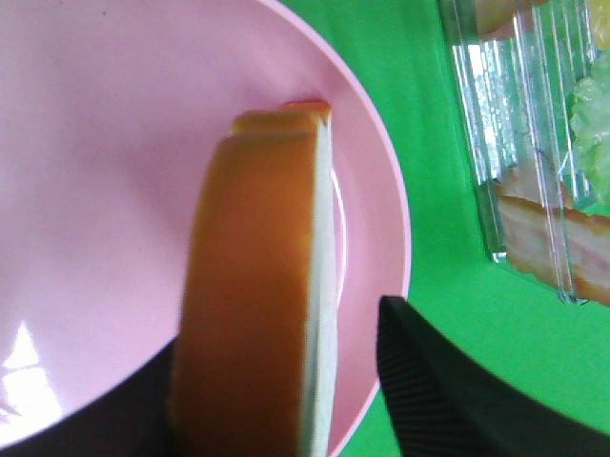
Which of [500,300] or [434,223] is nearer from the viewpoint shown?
[434,223]

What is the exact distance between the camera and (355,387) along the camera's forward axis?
0.20 metres

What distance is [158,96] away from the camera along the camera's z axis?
0.17 metres

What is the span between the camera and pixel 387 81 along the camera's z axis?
221mm

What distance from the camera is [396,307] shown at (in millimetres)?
108

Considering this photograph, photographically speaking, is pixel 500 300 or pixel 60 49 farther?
pixel 500 300

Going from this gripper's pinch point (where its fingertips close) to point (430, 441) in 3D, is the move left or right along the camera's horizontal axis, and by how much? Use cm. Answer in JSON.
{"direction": "right", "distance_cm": 2.1}

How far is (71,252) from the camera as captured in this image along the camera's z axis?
0.16m

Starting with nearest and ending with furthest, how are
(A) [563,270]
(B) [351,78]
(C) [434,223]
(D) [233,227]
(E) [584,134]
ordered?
(D) [233,227] < (B) [351,78] < (A) [563,270] < (C) [434,223] < (E) [584,134]

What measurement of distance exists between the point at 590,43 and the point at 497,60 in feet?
0.34

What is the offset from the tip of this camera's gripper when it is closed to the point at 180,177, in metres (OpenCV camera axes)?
(-0.045, -0.043, 0.053)

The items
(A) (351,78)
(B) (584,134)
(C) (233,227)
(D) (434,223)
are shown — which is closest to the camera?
(C) (233,227)

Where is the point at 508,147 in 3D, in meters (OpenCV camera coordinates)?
(0.100, -0.030, 0.232)

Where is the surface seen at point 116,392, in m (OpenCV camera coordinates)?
(-0.030, 0.030, 0.077)

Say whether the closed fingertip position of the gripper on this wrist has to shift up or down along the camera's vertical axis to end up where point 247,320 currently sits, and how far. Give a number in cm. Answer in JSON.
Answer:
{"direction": "up", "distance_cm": 1.8}

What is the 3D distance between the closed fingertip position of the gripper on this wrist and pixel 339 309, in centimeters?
9.3

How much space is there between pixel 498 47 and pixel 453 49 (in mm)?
26

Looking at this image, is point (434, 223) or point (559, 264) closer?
point (559, 264)

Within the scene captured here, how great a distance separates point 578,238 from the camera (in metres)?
0.20

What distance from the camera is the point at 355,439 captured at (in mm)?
241

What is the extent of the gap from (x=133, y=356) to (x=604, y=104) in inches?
11.33

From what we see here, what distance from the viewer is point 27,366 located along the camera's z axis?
0.16 metres

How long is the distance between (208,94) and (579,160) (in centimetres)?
23.0

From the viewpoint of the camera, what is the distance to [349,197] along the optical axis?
20.1 centimetres

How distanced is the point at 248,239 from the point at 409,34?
0.19 meters

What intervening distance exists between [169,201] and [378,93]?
0.11 m

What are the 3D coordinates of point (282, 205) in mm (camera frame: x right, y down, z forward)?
(-3, 0, 64)
